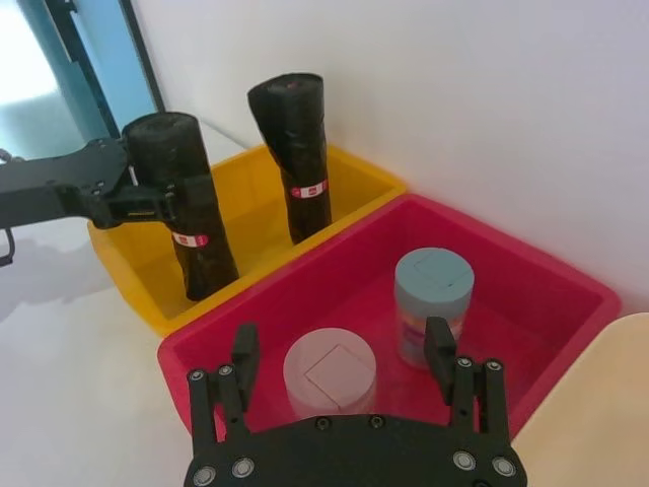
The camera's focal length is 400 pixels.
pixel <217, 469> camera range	0.10 meters.
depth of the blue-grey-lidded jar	0.24 meters.
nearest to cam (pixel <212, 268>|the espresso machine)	Espresso machine not found.
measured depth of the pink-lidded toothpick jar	0.20 meters.
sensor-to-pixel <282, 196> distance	0.47 meters.
